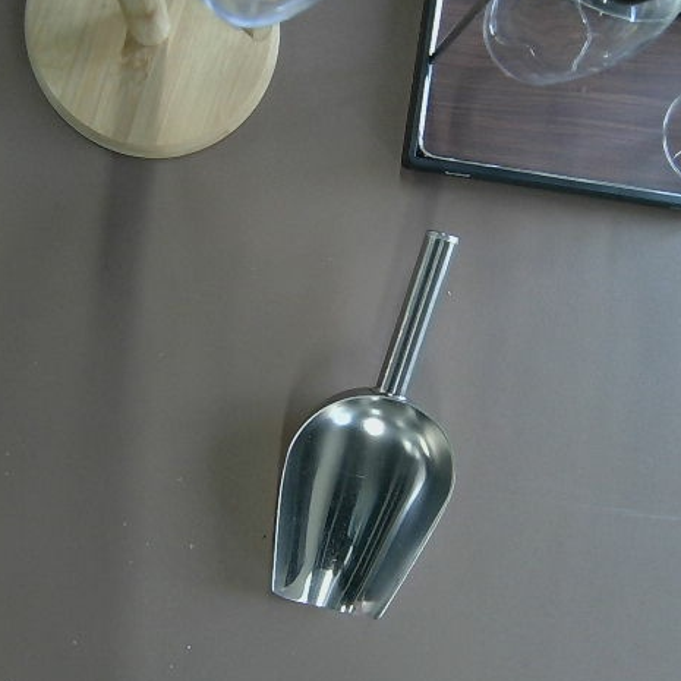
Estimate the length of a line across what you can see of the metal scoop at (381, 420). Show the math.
Physical size ≈ 23.4 cm
Edge pixels: (335, 607), (429, 231)
Size in pixels = √((429 - 335)² + (607 - 231)²) = 388 px
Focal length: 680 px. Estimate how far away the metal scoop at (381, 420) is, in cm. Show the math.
Distance from the camera = focal length · physical size / size in pixels = 680 · 23.4 / 388 = 41.0 cm
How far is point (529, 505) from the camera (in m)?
0.430
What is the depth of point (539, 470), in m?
0.430
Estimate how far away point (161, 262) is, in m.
0.414
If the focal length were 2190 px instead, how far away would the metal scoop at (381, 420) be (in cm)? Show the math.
Distance from the camera = focal length · physical size / size in pixels = 2190 · 23.4 / 388 = 132.1 cm
